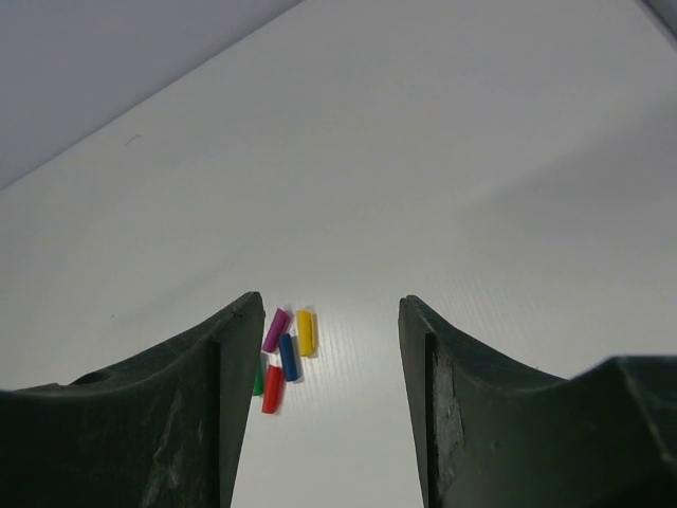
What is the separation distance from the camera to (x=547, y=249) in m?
0.318

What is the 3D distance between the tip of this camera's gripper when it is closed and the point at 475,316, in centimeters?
20.7

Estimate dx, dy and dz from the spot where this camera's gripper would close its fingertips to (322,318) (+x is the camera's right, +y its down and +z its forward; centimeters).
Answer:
(-1.9, 4.5, 23.2)

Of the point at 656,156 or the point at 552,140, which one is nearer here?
the point at 656,156

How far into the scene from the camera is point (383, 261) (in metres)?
0.374

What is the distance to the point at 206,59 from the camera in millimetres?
596

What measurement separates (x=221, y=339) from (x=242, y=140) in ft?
1.459

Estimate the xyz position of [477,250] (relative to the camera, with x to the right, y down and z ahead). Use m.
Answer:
(0.108, -0.001, 0.341)

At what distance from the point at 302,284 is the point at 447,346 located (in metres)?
0.318

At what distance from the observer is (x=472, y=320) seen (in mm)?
325

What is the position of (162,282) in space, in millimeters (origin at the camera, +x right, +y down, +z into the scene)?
(-216, 36, 487)

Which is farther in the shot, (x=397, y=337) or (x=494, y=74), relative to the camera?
(x=494, y=74)

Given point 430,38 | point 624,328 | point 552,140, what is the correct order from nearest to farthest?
point 624,328, point 552,140, point 430,38

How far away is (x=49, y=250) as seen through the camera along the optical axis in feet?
2.004

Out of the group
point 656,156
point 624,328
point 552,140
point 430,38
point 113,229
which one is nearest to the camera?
point 624,328

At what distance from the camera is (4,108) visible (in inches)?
23.51

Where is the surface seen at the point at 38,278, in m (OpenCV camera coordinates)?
(-0.448, 0.041, 0.599)

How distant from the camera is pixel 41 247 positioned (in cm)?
62.3

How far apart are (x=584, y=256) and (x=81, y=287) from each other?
1.913ft

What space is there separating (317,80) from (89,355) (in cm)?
42.7

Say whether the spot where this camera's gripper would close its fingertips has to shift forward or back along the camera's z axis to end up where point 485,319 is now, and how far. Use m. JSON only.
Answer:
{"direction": "forward", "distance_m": 0.172}

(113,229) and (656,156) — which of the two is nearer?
(656,156)

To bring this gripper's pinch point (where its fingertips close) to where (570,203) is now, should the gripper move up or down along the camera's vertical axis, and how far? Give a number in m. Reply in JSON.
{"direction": "up", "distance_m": 0.054}

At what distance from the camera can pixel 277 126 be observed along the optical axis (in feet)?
1.604

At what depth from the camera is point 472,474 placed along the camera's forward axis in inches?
2.72

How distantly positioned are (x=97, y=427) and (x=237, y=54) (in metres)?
0.605

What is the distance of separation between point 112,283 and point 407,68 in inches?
17.29
